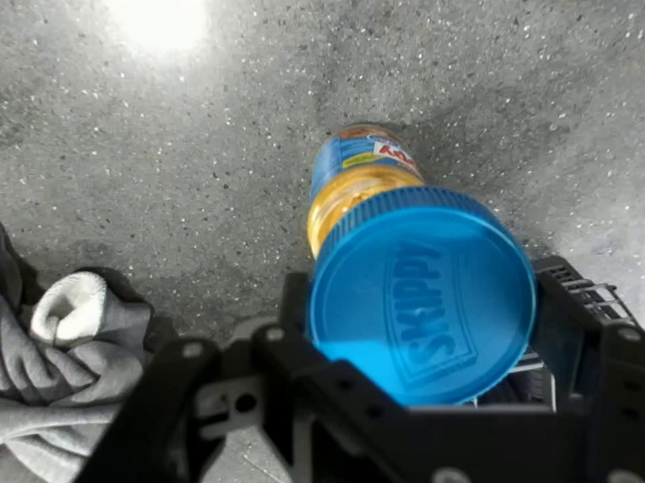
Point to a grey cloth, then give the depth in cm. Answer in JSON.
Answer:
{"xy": [25, 376], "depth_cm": 36.1}

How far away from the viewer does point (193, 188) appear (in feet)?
1.21

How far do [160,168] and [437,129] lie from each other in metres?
0.20

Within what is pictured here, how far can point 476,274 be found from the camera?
0.507 feet

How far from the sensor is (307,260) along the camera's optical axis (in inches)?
15.56

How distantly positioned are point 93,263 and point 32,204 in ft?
0.20

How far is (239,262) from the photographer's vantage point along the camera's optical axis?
39.7cm

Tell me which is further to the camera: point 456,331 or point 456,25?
point 456,25

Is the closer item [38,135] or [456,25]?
[456,25]

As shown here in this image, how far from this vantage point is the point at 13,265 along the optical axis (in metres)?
0.39

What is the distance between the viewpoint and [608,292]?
0.33 m

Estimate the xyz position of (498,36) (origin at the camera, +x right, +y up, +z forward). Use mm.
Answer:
(115, 134, 322)

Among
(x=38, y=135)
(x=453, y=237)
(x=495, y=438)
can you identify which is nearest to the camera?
(x=495, y=438)

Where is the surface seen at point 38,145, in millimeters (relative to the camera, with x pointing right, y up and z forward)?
(-204, 69, 355)

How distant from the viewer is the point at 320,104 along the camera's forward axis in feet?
1.12

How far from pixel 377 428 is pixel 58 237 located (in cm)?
37.6

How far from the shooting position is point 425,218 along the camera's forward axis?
149 millimetres

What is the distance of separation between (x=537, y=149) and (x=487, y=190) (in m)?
0.04
